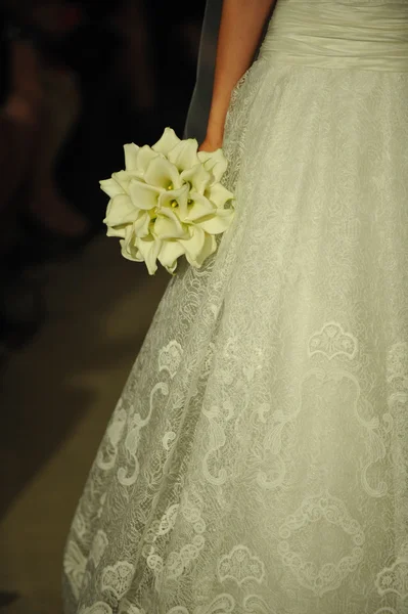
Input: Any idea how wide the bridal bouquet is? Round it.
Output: 0.2 m
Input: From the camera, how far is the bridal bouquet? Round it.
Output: 1.8 m
